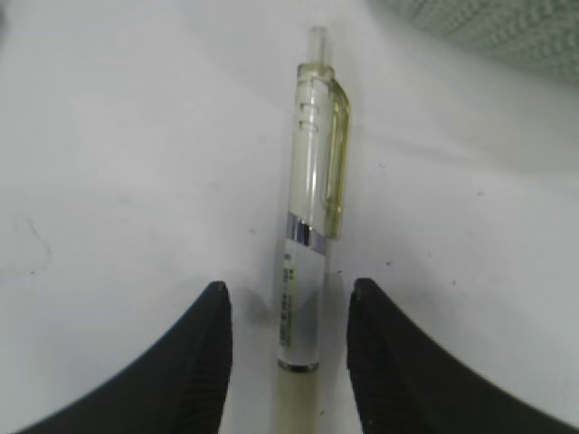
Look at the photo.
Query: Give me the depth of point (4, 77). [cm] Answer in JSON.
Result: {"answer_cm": 13.4}
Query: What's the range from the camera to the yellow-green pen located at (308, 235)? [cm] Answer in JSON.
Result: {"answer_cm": 12.3}
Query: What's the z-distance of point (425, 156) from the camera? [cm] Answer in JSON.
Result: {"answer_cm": 13.2}
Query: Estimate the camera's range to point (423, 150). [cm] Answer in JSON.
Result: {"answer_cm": 13.2}
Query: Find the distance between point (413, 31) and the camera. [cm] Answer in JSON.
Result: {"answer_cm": 13.3}
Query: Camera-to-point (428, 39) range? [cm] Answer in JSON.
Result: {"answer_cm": 13.2}
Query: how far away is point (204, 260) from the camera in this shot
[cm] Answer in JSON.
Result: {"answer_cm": 13.2}
